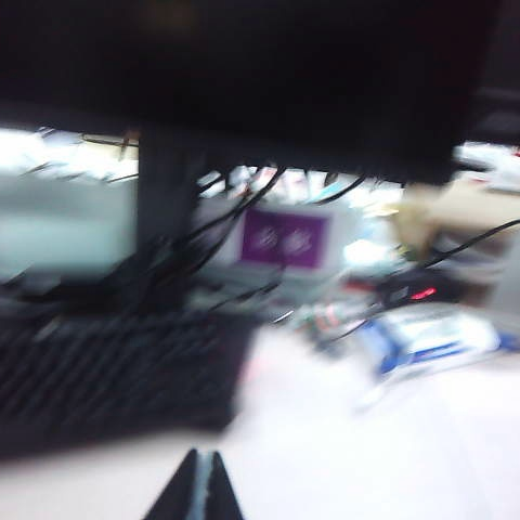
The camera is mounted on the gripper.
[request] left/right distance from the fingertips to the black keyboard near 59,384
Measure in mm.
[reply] left 173
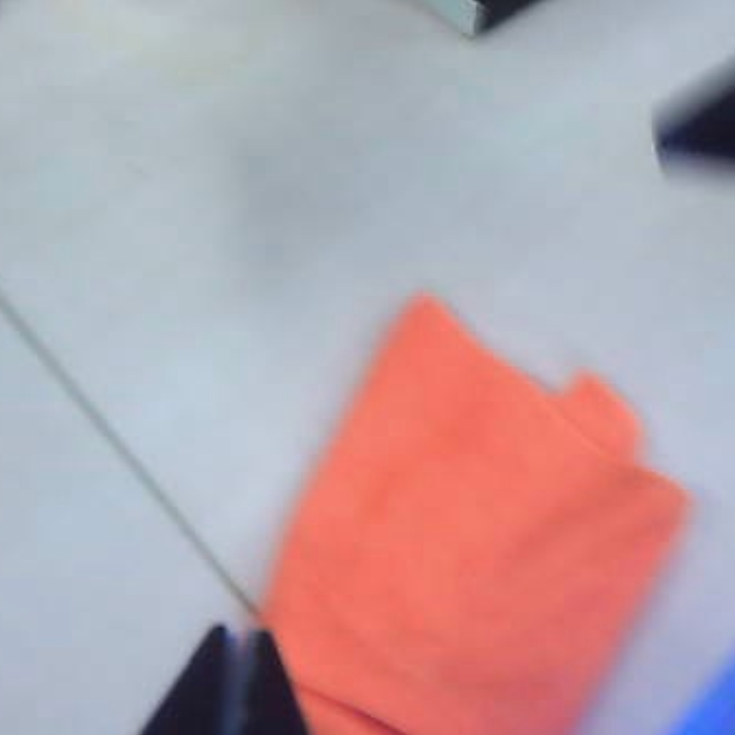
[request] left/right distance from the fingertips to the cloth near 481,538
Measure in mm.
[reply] right 71
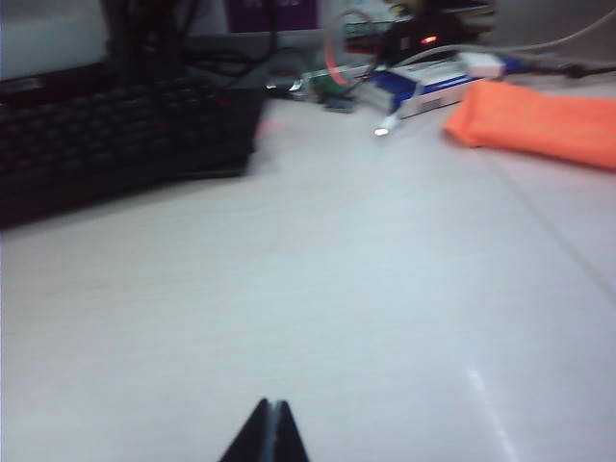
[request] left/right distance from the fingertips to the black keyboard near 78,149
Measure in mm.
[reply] left 194
